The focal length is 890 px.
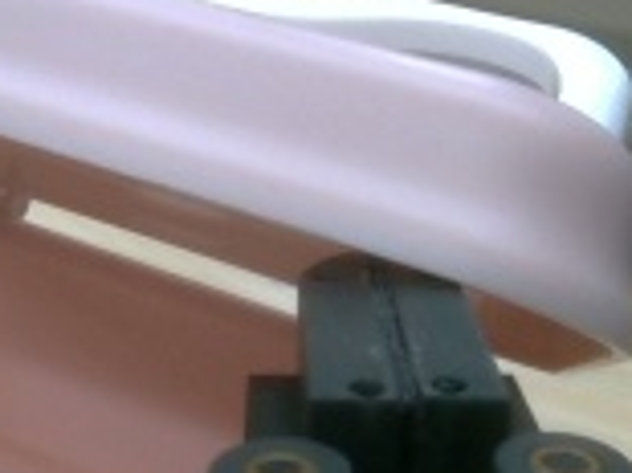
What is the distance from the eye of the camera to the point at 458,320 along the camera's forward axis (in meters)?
0.093

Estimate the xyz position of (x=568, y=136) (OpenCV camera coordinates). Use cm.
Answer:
(2.7, -1.1, 9.7)

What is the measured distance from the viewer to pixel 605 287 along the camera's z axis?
0.337 ft

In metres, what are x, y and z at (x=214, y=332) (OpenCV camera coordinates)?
(-0.031, 0.029, 0.268)

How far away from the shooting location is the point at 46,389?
312 mm

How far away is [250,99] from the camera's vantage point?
0.091 m

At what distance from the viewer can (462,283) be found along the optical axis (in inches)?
3.82

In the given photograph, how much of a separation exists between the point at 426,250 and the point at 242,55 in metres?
0.028

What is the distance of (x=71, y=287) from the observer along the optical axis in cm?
28.1

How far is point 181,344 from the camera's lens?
0.904ft

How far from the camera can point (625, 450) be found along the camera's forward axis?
0.399m

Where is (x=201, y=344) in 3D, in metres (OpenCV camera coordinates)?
(-0.035, 0.034, 0.273)

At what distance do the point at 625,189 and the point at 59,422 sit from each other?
261 millimetres

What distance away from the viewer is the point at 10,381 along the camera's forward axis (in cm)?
31.7
